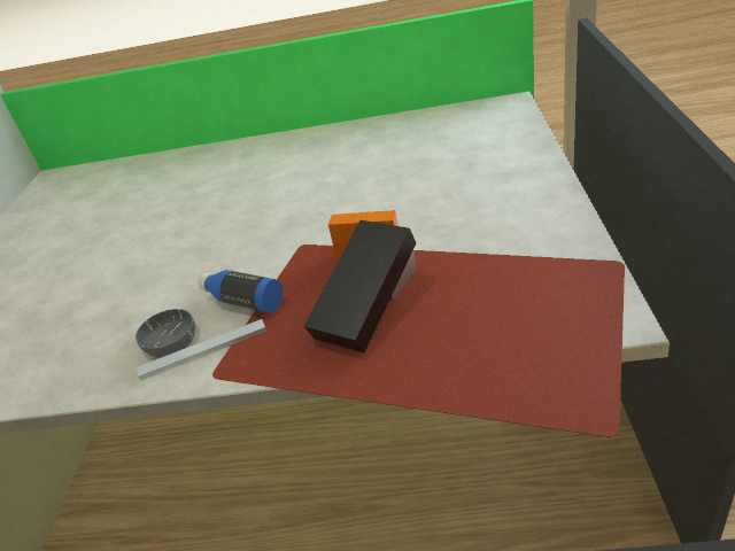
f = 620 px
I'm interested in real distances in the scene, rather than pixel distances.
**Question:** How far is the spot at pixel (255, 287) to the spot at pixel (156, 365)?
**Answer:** Around 18.7 centimeters.

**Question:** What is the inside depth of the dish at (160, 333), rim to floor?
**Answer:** Around 2.2 centimeters.

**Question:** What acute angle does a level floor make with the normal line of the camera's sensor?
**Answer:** Around 36°.

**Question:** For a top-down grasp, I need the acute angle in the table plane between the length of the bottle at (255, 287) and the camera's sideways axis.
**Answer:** Around 27°.

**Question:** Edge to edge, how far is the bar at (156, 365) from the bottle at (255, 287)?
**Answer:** Around 1.3 centimeters.

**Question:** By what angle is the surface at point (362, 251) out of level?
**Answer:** Around 19°.

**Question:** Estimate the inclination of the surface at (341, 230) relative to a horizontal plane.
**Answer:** Around 88°.

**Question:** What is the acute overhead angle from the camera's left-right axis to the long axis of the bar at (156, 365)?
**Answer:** Around 22°.

